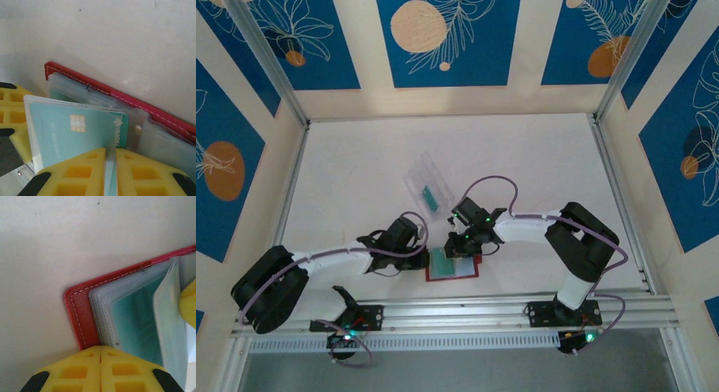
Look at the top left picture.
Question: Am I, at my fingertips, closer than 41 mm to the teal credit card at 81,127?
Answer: yes

